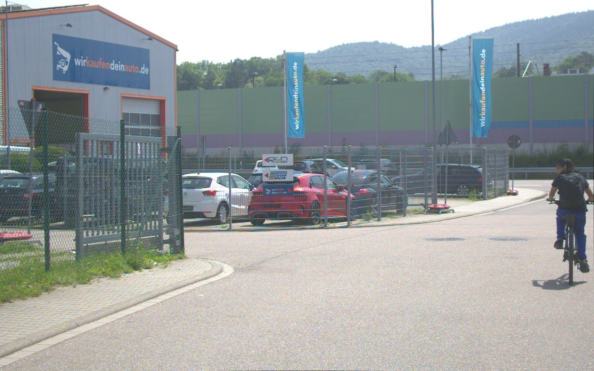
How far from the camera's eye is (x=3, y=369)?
772cm

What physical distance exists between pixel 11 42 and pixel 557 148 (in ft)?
136

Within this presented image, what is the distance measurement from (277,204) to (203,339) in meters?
19.0

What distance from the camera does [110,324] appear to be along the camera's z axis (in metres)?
9.80

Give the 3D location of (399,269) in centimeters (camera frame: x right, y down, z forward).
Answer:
(152, 126, 1540)

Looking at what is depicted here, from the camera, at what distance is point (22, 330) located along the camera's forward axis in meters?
9.28

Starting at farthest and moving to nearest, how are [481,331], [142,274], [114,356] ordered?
[142,274] > [481,331] > [114,356]

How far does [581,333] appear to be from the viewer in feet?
31.9

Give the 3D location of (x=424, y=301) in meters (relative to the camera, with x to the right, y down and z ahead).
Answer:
(1.44, 1.32, 11.73)

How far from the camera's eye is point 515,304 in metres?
11.6

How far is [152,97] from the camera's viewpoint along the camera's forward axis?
54.2m

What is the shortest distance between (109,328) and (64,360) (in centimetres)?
156

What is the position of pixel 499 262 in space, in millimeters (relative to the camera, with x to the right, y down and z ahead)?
(3136, 1242, 16292)

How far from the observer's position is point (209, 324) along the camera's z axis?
392 inches

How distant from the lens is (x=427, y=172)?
3382 centimetres

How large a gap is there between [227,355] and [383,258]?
349 inches

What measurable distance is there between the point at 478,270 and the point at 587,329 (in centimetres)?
542

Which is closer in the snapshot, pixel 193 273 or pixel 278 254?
pixel 193 273

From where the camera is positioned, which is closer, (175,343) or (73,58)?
(175,343)

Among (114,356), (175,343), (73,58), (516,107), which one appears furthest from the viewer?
(516,107)

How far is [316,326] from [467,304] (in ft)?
7.45

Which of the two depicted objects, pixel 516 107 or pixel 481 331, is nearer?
pixel 481 331

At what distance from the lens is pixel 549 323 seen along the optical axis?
33.7ft
